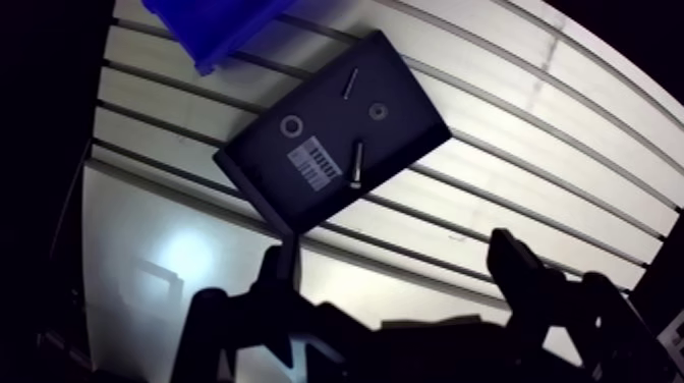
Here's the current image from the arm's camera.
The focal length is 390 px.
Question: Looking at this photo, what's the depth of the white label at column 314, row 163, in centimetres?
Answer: It's about 40.8 centimetres away.

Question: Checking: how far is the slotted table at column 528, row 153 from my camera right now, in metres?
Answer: It's 0.390 metres away.

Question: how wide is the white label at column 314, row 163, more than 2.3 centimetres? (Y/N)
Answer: Y.

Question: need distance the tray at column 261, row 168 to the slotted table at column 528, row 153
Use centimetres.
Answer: They're about 29.5 centimetres apart.

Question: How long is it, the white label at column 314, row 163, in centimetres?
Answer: close to 5.1 centimetres

